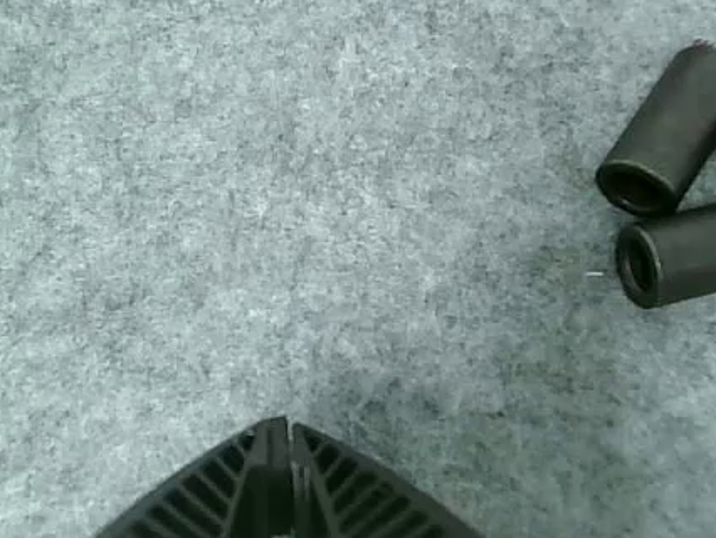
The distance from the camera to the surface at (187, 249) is 16.9 centimeters.
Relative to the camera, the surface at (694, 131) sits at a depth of 15.7 centimeters.
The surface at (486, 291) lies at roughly 16.4 centimeters from the camera.
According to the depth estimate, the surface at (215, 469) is 11.3 centimeters from the camera.
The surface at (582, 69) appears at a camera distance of 18.2 centimeters.
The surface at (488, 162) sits 17.4 centimeters from the camera.
